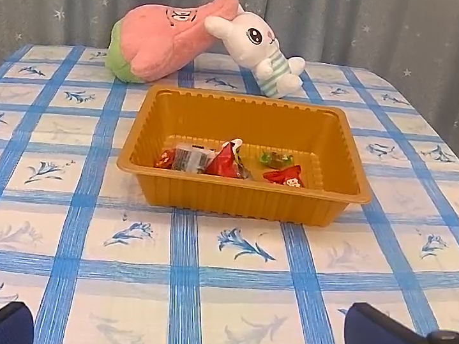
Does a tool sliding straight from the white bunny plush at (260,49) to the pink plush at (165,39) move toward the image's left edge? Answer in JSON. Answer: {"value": "yes"}
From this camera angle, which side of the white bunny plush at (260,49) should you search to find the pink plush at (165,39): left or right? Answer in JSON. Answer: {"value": "left"}
